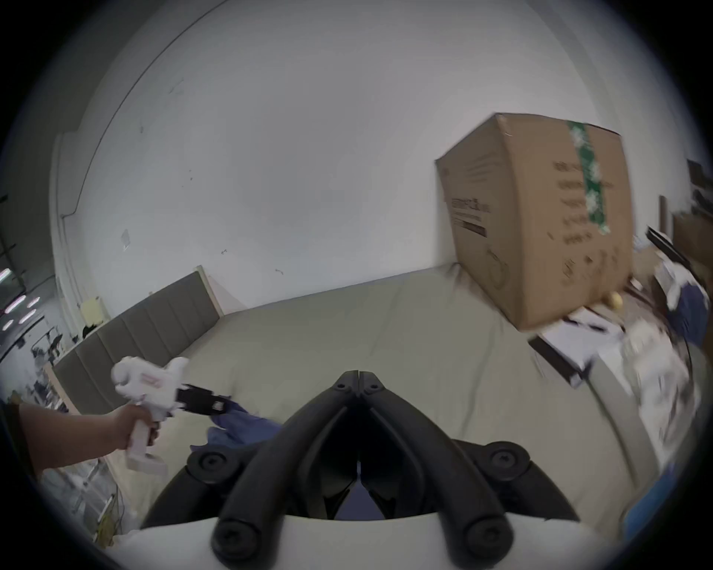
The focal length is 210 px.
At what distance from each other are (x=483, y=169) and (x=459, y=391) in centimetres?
51.3

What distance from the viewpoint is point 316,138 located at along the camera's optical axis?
0.85m

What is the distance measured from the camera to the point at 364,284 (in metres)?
1.08

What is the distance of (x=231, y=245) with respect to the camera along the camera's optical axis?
43.70 inches

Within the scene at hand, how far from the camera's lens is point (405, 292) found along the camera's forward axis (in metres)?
0.85

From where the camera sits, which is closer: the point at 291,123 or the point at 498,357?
the point at 498,357

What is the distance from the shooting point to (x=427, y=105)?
2.362 ft

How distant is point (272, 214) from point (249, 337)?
0.63m

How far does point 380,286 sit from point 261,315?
69.1cm

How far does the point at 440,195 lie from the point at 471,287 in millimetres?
458

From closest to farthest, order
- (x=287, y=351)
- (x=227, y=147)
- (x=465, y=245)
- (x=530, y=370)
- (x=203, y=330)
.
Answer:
(x=530, y=370), (x=287, y=351), (x=465, y=245), (x=227, y=147), (x=203, y=330)

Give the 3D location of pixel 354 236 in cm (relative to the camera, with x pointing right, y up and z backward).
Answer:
(-0.9, 23.7, -100.4)

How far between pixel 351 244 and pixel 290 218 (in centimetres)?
34.2

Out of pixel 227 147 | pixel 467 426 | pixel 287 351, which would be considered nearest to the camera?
pixel 467 426

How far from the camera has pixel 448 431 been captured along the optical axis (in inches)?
10.95

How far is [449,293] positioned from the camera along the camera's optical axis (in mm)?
730

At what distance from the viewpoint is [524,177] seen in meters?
0.30

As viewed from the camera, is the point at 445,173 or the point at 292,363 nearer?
the point at 292,363

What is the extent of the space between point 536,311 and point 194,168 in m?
1.79

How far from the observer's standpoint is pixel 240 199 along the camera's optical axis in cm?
100.2

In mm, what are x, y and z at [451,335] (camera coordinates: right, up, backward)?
(253, -133, -514)

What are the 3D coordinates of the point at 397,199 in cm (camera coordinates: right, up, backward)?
(18.9, 39.7, -91.6)

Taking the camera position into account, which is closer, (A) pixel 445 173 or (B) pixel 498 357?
(B) pixel 498 357
